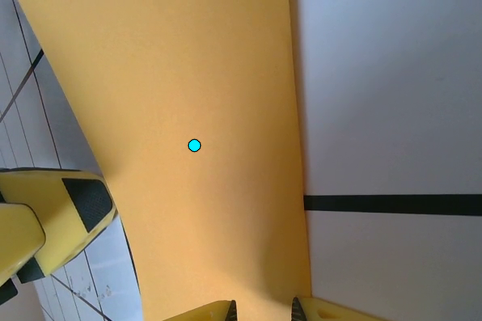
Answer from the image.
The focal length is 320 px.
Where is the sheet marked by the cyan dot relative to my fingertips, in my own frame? Head 2.1 cm left, 4.4 cm up and 2.2 cm forward.
